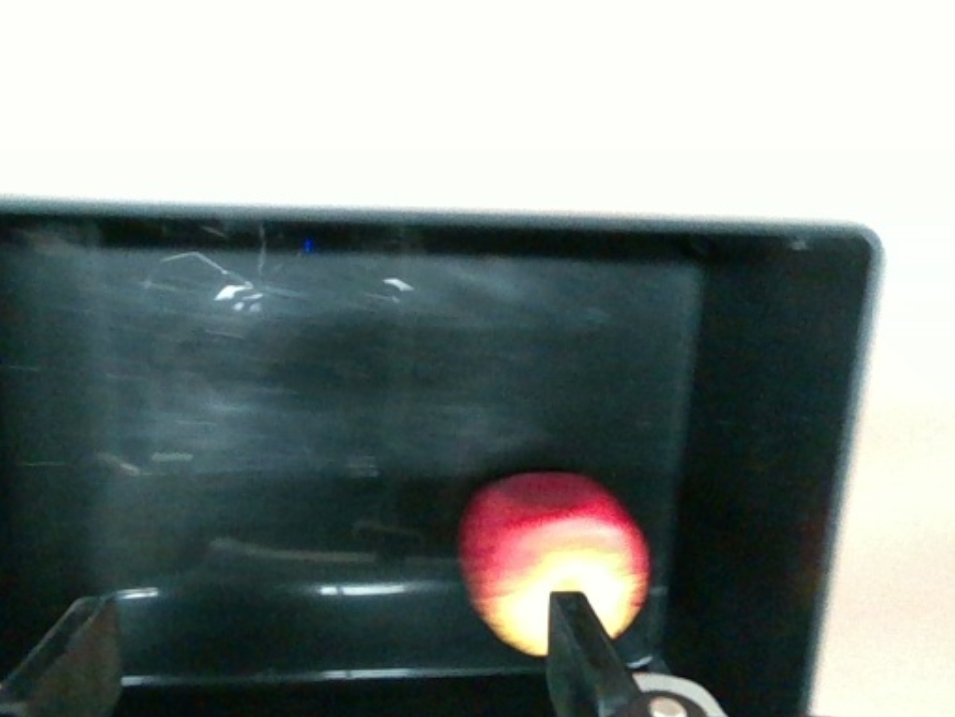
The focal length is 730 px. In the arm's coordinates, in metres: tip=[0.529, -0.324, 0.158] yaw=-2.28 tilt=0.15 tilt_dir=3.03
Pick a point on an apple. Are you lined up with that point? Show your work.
Apple: at (556, 560)
Spot straight below the gripper: (327, 395)
Gap right in the picture ≈ 0.088 m
Gap up in the picture ≈ -0.055 m
Picture right, in the arm's axes = (cos(yaw), sin(yaw)) = (cos(-2.28), sin(-2.28)) = (-0.651, -0.759)
Picture up, in the arm's axes = (-sin(yaw), cos(yaw)) = (0.759, -0.651)
Move = gap right × picture right + gap up × picture up = 0.088 × (-0.651, -0.759) + (-0.055) × (0.759, -0.651) = (-0.099, -0.031) m
Target = tip + move = (0.529, -0.324) + (-0.099, -0.031) = (0.430, -0.355) m
Length of the move = √((-0.099)² + (-0.031)²) = 0.104 m
Lined up (within 0.02 m)? 0.104 ≥ 0.02, so no
